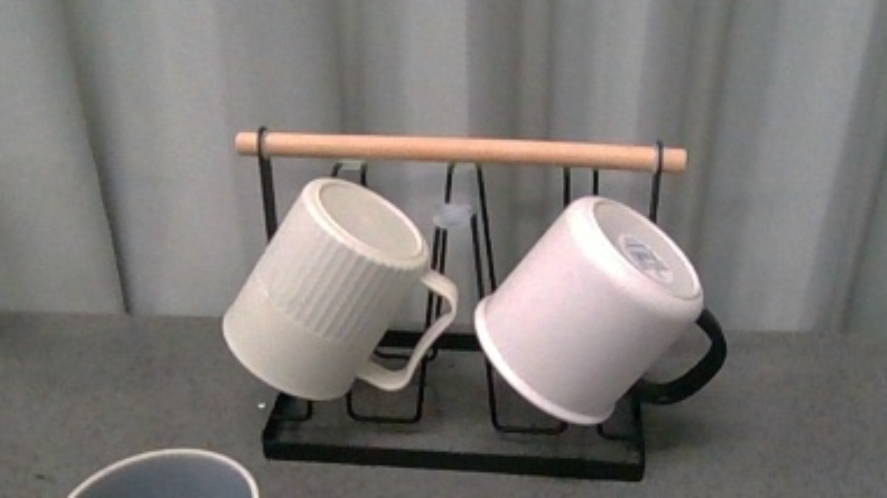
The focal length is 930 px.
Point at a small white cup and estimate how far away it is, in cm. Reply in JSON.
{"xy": [329, 287], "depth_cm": 46.8}
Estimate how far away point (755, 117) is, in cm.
64.4
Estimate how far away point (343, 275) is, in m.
0.465
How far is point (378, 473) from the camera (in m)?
0.545
